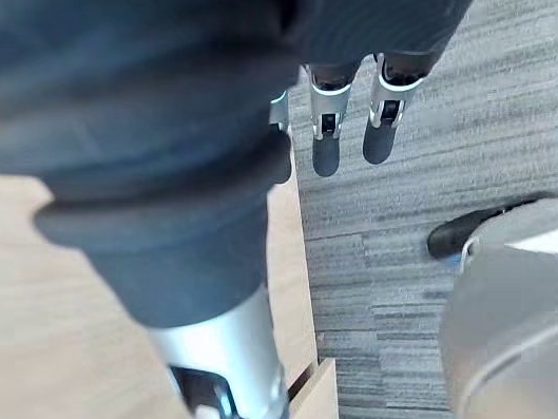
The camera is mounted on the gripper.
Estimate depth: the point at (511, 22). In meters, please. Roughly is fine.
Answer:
0.52m
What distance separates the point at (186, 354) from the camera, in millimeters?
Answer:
64mm
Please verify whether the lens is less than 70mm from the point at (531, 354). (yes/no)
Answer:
No
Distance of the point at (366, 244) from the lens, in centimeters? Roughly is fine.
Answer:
58cm
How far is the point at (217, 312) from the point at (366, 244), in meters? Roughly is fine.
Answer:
0.55m
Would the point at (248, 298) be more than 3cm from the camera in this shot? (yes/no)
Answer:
Yes
